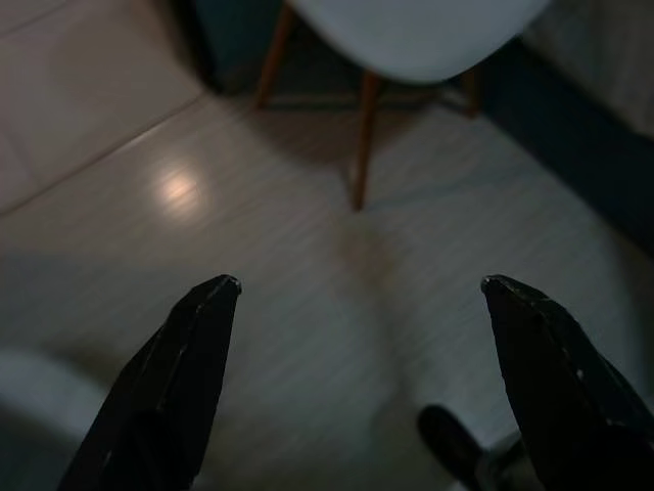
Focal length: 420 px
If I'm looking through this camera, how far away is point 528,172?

Close to 90.7 centimeters.

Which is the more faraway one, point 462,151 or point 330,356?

I think point 462,151.

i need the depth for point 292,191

Roughly 89.1 centimeters.

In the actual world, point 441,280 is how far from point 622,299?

Just about 35.4 centimeters.

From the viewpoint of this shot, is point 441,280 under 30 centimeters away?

No.

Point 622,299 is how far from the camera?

81.6 centimeters from the camera.

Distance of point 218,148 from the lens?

That's 92.9 centimeters.

